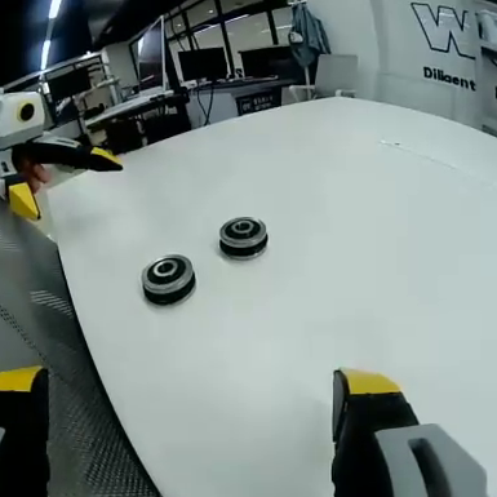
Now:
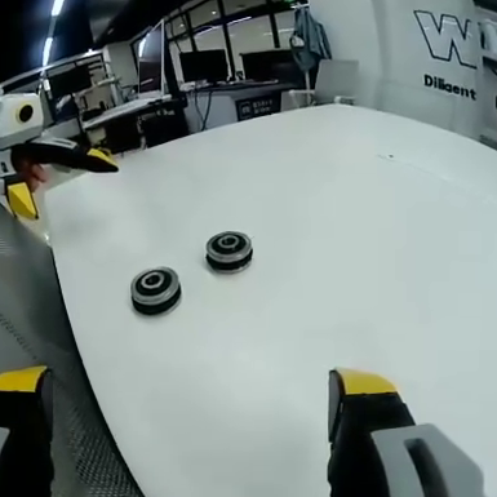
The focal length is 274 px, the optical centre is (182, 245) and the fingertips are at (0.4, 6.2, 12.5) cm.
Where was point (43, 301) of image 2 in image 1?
[47, 297]
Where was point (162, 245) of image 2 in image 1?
[172, 235]
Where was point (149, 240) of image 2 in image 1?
[156, 232]
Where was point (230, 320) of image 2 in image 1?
[247, 307]
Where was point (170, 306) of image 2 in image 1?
[183, 295]
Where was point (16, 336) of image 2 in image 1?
[19, 331]
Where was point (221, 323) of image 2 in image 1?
[238, 310]
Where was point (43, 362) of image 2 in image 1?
[43, 360]
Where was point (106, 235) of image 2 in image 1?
[112, 230]
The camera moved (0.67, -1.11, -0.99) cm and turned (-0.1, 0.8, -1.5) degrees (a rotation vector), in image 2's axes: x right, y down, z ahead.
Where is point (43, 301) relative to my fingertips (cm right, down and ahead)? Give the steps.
Same point in image 1: (47, 297)
Lens distortion: too large to triangulate
Depth by eye ≈ 27.0 cm
Right of the camera ≈ -15.3 cm
Down from the camera ≈ 6.1 cm
From the fingertips = (right, down, depth) − fingertips = (-15.3, 6.1, 27.0) − (0.4, 6.2, 12.5) = (-15.7, -0.1, 14.5) cm
Is that point where the fingertips would close? no
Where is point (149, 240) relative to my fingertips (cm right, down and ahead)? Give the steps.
Same point in image 1: (156, 232)
Lens distortion: small
Corrected for the turn = (156, 232) rotated by (0.1, -0.8, 1.5) degrees = (152, 231)
Disparity in y = 231 − 240 = -9 px, too small to triangulate
Depth by eye ≈ 31.6 cm
Right of the camera = (x − centre x) × depth / focal length = (149 − 182) × 31.6 / 274 = -3.8 cm
Down from the camera = (y − centre y) × depth / focal length = (240 − 245) × 31.6 / 274 = -0.6 cm
From the fingertips = (right, down, depth) − fingertips = (-3.8, -0.6, 31.6) − (0.4, 6.2, 12.5) = (-4.2, -6.8, 19.1) cm
Is that point where the fingertips would close? no
